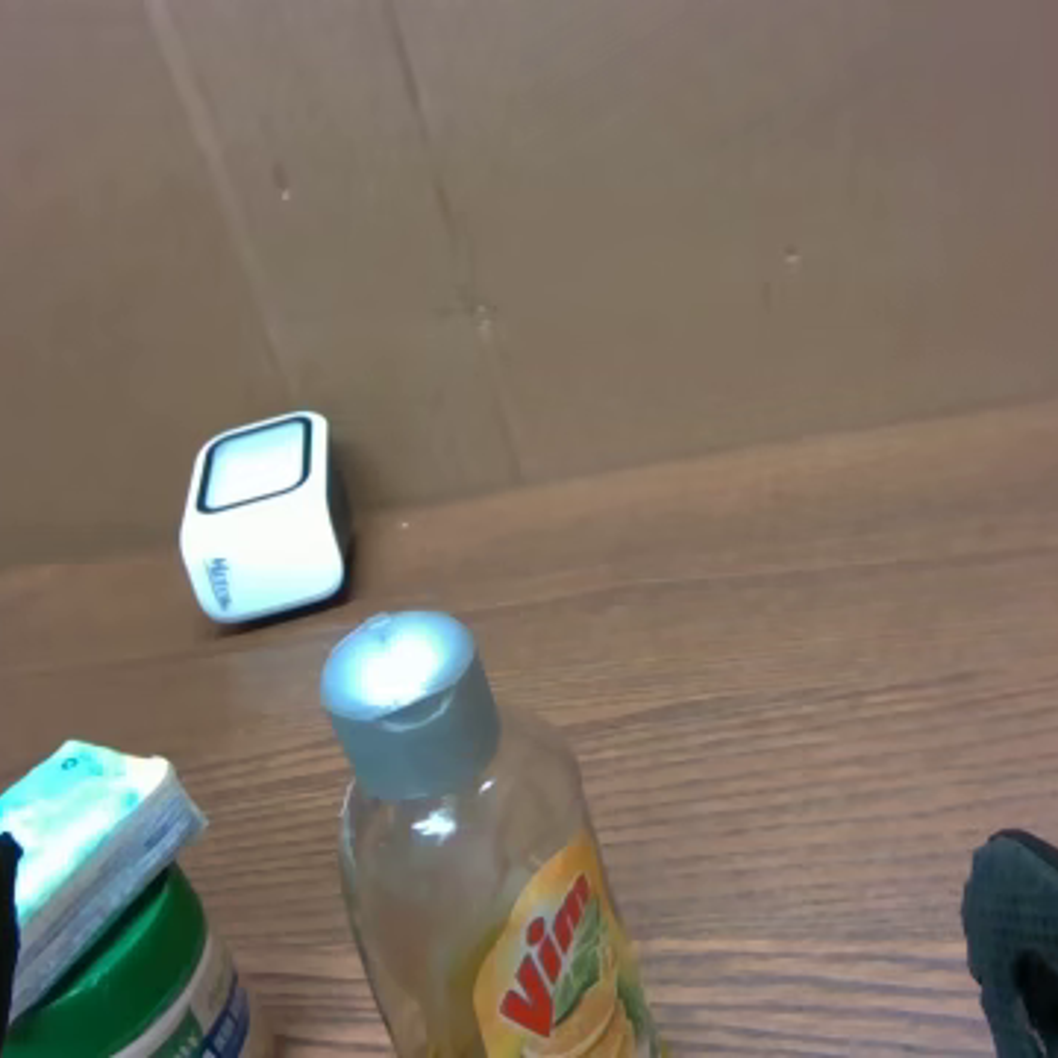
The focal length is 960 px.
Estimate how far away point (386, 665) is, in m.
0.177
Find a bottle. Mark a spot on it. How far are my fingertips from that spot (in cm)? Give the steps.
Where the fingertips would meet: at (510, 875), depth ≈ 9.5 cm
Bottle: at (498, 953), depth ≈ 18.9 cm
Forward = object depth - fingertip depth = 18.9 - 9.5 = 9.4 cm
Right of the fingertips ≈ -0.3 cm
Down from the fingertips ≈ 5.0 cm
Straight-line distance = √(forward² + right² + down²) = √(9.4² + (-0.3)² + 5.0²) = 10.7 cm
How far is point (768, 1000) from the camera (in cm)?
27.5
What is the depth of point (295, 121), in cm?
57.1
